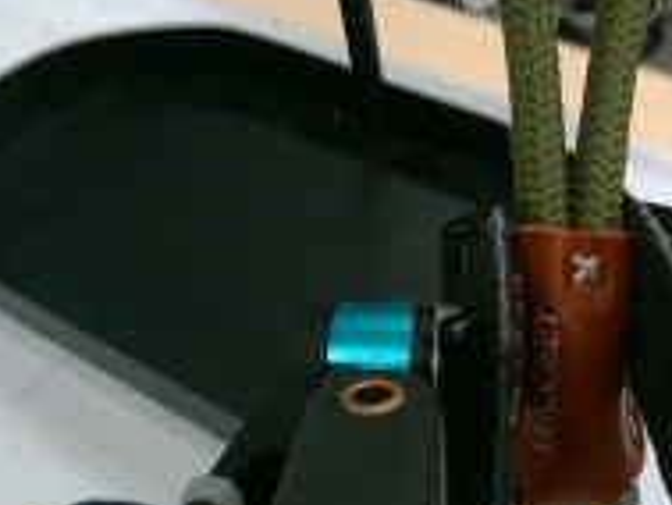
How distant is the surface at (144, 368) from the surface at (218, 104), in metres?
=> I get 0.163 metres.
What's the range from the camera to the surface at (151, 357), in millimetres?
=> It's about 287 millimetres away.
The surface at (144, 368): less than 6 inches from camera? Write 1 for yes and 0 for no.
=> 0
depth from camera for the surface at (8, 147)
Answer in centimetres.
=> Somewhere near 37.1 centimetres.
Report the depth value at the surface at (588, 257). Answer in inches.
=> Roughly 3.5 inches from the viewpoint.
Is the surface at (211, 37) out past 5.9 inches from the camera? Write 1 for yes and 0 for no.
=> 1
